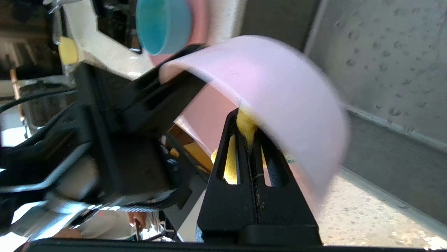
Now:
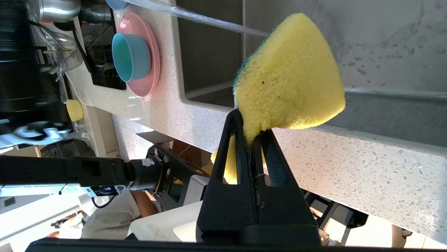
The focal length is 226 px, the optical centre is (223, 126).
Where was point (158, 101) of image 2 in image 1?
hidden
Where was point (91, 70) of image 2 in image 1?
[99, 12]
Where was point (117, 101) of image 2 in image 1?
[123, 60]
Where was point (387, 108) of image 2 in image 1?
out of view
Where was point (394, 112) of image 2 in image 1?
out of view
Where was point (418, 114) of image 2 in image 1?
out of view
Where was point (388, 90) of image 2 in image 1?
out of view
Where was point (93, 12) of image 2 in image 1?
out of view
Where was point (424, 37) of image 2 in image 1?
out of view
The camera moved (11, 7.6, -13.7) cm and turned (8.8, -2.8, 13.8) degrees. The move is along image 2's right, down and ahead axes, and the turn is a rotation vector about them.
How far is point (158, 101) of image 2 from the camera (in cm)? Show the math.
In image 1: hidden, so can't triangulate
Depth by eye ≈ 58.7 cm
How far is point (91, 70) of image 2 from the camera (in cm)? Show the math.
In image 1: (99, 12)
Lens distortion: small
Corrected for the turn = (99, 12) rotated by (-8.8, 2.8, -13.8) degrees = (101, 83)
Shift in y = 83 - 70 = 13 px
Pixels from centre = 83 - 126 = -43 px
Depth = (focal length × move down - pixels from centre × move ahead) / shift = (226 × 7.6 - (-43) × (-13.7)) / 13 = (1717.6 - 589.1) / 13 = 1128.5 / 13 = 86.8 cm
